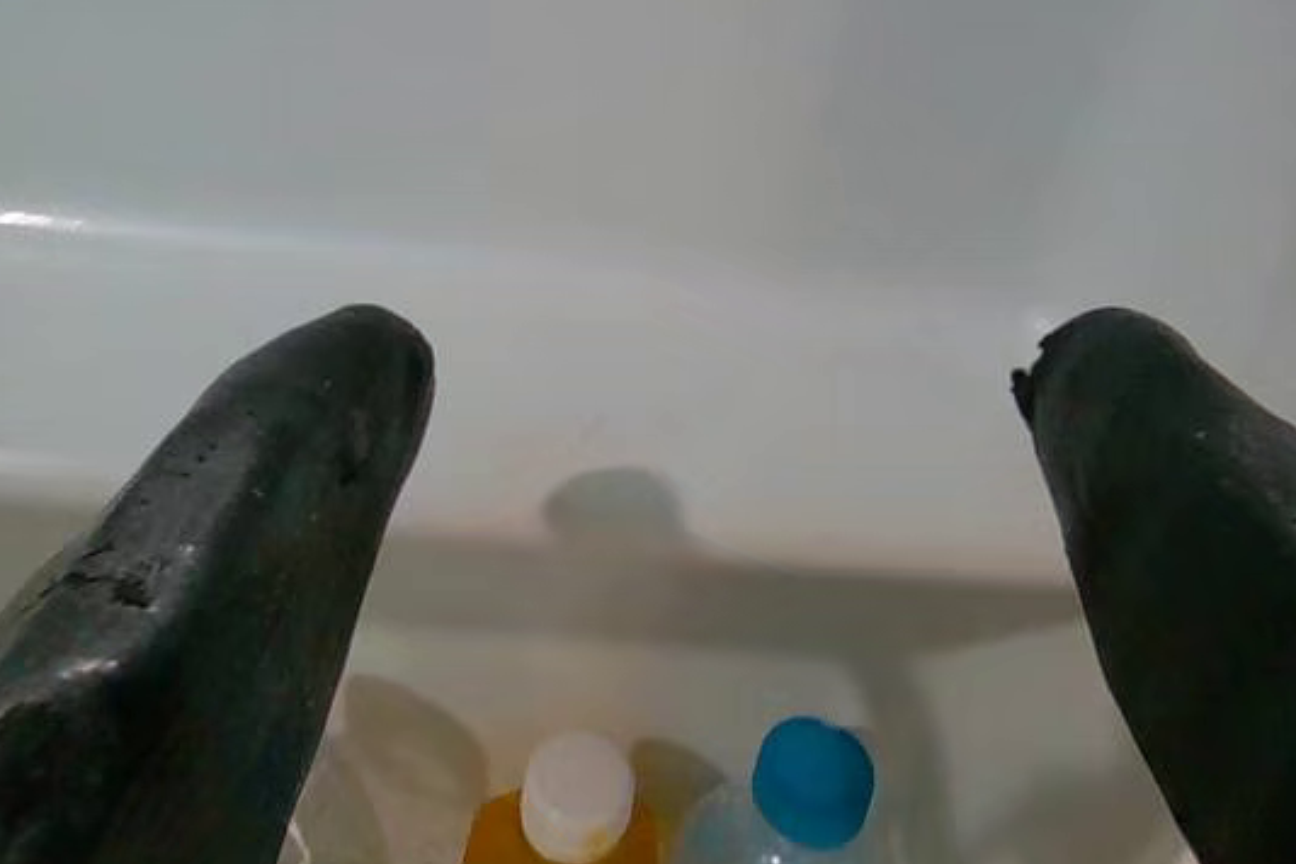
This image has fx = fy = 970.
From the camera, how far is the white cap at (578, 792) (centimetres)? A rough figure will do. 25 cm
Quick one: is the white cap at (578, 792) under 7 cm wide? yes
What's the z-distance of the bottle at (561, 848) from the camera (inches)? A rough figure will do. 10 in
